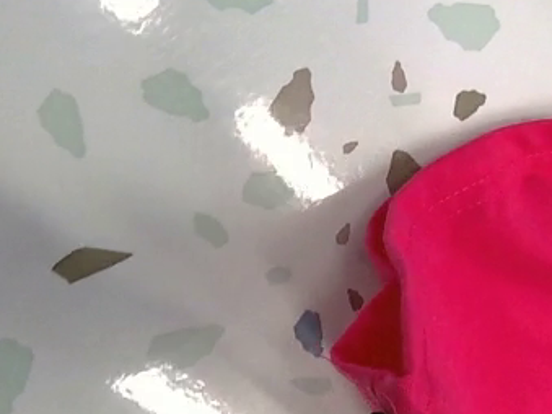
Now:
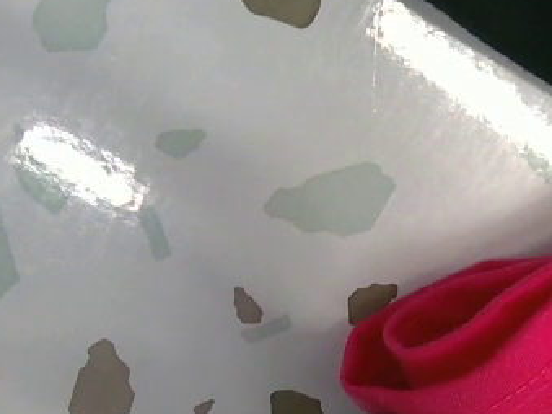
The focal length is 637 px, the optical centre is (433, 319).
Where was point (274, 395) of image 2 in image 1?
[396, 153]
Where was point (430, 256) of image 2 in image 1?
[508, 83]
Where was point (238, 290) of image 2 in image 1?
[397, 63]
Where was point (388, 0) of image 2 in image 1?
out of view
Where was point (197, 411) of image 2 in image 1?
[345, 149]
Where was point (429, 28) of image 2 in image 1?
out of view
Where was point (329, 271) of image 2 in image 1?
[452, 71]
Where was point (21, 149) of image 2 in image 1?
out of view
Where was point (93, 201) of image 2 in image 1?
out of view
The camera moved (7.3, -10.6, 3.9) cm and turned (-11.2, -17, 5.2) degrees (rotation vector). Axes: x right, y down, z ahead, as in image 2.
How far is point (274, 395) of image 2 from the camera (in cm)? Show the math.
Match in image 1: (396, 153)
Lens distortion: small
Without the rotation = (396, 153) rotated by (11.2, 17, -5.2) degrees = (570, 0)
Parallax in y = 0 - 395 = -395 px
Pixels from centre = 0 - 319 = -319 px
Depth = (focal length · move down - pixels from centre · move ahead) / parallax = (637 · (-10.6) - (-319) · 3.9) / (-395) = (-6752.2 - (-1244.1)) / (-395) = -5508.1 / (-395) = 13.9 cm
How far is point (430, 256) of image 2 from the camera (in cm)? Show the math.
Match in image 1: (508, 83)
Lens distortion: small
Without the rotation = (508, 83) rotated by (11.2, 17, -5.2) degrees = (699, -118)
Parallax in y = -118 - 256 = -374 px
Pixels from centre = -118 - 319 = -437 px
Depth = (focal length · move down - pixels from centre · move ahead) / parallax = (637 · (-10.6) - (-437) · 3.9) / (-374) = (-6752.2 - (-1704.3)) / (-374) = -5047.9 / (-374) = 13.5 cm
